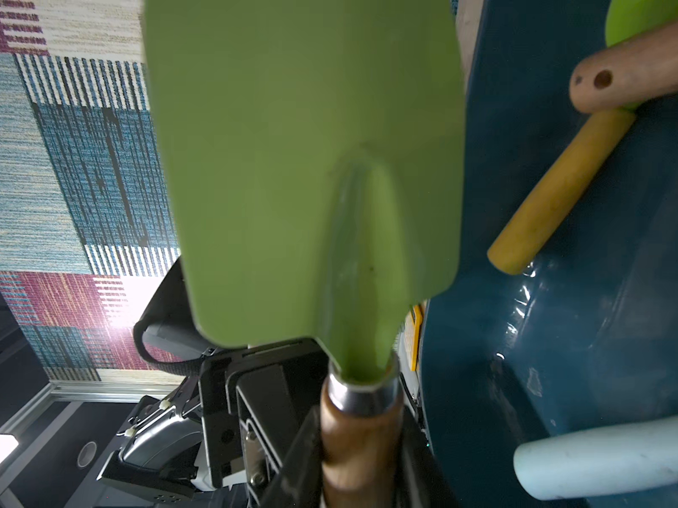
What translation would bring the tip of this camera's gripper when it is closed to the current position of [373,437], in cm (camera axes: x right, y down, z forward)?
(0.1, -0.9, -2.8)

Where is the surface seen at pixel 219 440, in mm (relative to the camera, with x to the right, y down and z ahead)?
(-64, 94, 160)

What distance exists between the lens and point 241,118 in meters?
0.051

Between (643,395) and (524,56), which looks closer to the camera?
(643,395)

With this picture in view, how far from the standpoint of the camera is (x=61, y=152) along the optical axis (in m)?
0.578

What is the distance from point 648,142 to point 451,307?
0.154 meters

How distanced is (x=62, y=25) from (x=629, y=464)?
2.668ft

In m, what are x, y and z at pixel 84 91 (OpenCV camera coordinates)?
(-0.446, -0.268, 0.534)

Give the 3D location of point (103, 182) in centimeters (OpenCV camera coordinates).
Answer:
(-46.3, -13.2, 59.9)

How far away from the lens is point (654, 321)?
12.2cm

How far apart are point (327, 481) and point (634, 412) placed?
0.159 metres

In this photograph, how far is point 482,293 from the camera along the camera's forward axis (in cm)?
22.8

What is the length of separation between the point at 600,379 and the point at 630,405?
0.017 m

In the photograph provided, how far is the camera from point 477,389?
9.37 inches

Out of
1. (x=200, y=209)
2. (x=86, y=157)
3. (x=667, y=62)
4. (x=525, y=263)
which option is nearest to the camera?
(x=200, y=209)

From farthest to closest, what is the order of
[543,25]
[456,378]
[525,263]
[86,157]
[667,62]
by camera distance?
[86,157] → [456,378] → [525,263] → [543,25] → [667,62]

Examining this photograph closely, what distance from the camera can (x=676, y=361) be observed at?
113 mm

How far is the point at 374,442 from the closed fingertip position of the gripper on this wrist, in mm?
28

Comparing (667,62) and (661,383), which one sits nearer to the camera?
(667,62)

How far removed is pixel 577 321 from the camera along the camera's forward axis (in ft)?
0.541

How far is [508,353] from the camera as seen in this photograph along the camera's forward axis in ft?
0.761

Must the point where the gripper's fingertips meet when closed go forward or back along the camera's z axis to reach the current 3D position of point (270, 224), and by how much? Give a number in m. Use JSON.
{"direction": "back", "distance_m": 0.039}

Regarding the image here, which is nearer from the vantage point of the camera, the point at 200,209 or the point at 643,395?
the point at 200,209

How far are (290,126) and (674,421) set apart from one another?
17.1 centimetres

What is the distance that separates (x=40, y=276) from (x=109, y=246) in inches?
7.51

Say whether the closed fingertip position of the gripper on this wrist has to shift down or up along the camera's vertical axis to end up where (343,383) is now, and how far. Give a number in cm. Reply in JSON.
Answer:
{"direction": "up", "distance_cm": 2.2}

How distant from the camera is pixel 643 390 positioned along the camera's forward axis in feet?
0.414
